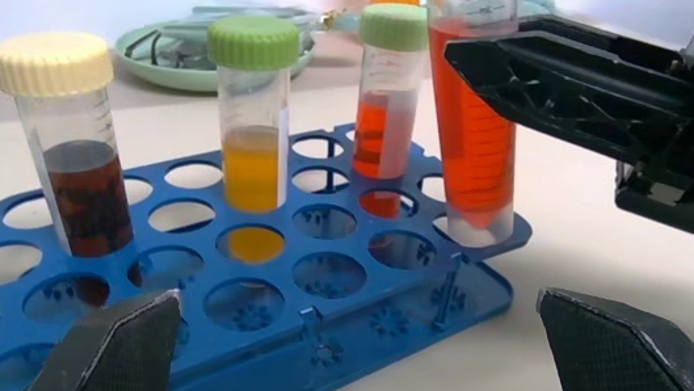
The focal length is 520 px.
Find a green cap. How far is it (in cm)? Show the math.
Position in the image: (243, 42)
Endpoints: (209, 43), (298, 43)
Size in the image = 298 − 209 = 89 px
True size ≈ 3.3 cm
Depth = focal length × true size / size in the image = 520 × 3.3 / 89 = 19.3 cm
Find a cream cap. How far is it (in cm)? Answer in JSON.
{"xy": [42, 63], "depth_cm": 15.7}
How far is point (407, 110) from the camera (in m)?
0.239
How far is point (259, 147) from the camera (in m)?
0.215
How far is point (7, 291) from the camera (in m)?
0.180
